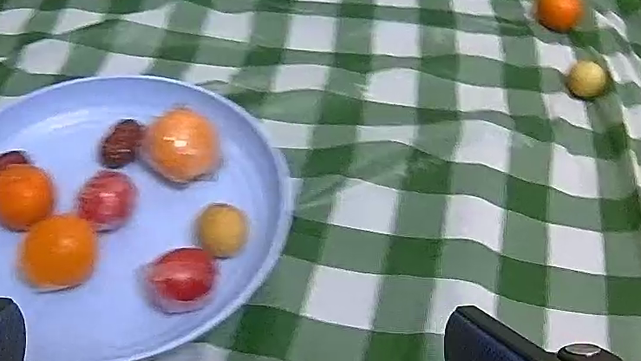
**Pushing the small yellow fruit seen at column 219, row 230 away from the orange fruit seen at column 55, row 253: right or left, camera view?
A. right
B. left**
A

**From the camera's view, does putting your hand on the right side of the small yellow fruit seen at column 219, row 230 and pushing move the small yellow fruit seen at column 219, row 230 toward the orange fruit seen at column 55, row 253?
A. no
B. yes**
B

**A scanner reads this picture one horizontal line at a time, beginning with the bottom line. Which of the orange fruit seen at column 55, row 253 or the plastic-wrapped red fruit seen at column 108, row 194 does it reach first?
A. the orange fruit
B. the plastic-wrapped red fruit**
A

